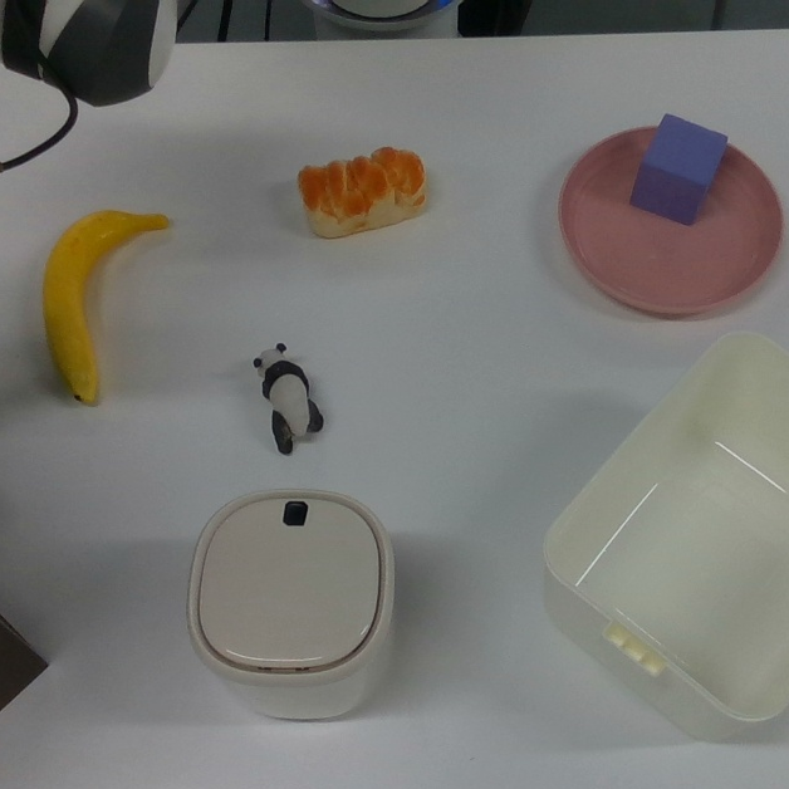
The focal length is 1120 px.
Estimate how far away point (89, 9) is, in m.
0.652
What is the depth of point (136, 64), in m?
0.678
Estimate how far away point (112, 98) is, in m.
0.699
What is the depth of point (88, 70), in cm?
67.0
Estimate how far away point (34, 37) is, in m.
0.657
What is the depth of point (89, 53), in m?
0.664
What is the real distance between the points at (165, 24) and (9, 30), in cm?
8.9
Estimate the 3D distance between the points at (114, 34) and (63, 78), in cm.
4.9
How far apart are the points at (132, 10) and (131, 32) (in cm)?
1.2
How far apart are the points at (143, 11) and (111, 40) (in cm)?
2.6
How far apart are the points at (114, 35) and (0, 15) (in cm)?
6.5
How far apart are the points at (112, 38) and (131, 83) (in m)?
0.035
